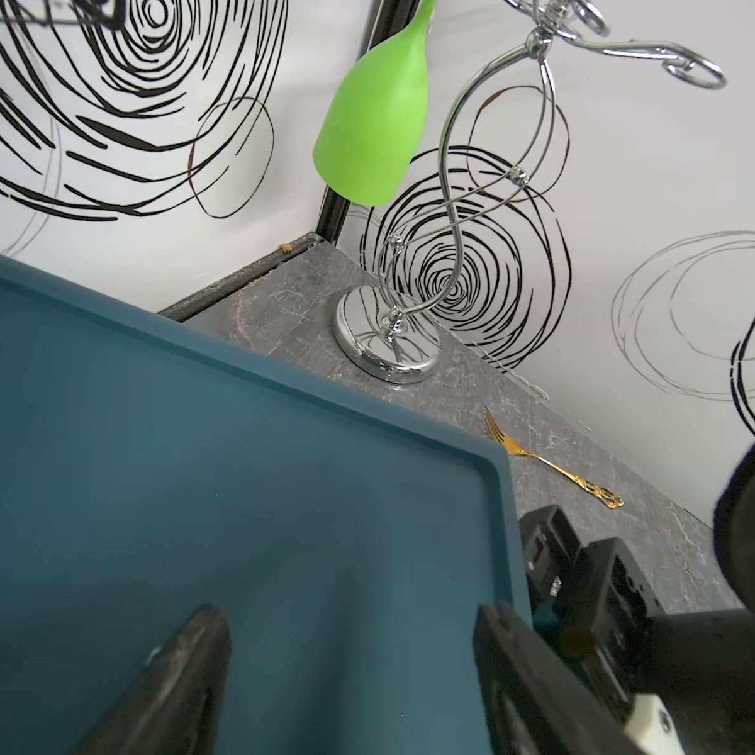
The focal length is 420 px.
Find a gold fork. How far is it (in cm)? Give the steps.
Location: (604, 494)
Endpoints: (486, 423), (614, 508)
Apparent size = sqrt((614 - 486)^2 + (508 - 423)^2) = 154 px
Physical size ≈ 17.7 cm
Depth = focal length * physical size / apparent size = 420 * 17.7 / 154 = 48.3 cm
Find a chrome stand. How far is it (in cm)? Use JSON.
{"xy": [385, 331], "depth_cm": 52.6}
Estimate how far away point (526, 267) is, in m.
0.570
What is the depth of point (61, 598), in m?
0.100
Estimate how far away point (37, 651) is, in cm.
9.3
